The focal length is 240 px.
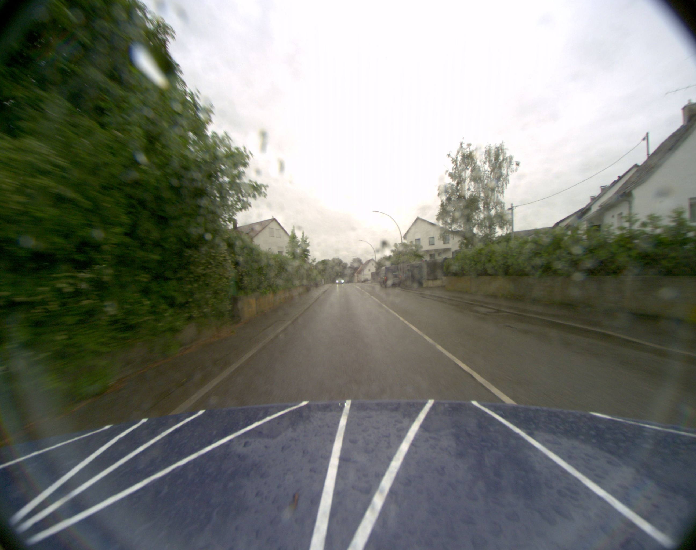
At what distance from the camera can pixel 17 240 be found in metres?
2.78

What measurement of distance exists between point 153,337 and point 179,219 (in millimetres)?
2309

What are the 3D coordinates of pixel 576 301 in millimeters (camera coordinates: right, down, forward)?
(7509, 799, 8064)

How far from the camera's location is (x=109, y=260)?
136 inches

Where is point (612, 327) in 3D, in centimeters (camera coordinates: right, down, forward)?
(670, 126, 622)

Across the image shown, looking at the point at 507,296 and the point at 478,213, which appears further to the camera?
the point at 478,213

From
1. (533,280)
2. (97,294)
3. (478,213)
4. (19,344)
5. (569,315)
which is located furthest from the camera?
(478,213)

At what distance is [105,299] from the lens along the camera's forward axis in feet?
12.4

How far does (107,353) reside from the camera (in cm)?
343

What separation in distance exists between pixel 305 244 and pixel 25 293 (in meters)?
25.9

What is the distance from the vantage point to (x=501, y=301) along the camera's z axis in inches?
460

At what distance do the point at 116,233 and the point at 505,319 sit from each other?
1019cm

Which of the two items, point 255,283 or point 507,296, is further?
point 507,296

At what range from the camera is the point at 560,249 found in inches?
352

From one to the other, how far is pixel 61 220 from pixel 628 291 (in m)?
12.2

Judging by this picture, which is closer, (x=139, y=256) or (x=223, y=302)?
(x=139, y=256)

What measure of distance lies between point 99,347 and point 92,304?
0.62m

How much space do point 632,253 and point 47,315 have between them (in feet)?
38.8

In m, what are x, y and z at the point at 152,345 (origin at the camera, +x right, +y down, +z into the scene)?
(-3.45, 1.18, 4.28)

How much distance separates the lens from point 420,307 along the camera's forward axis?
12.0 m

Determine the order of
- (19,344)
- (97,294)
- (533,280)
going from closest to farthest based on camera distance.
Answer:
1. (19,344)
2. (97,294)
3. (533,280)

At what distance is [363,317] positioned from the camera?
385 inches

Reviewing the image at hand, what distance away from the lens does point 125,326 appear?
156 inches
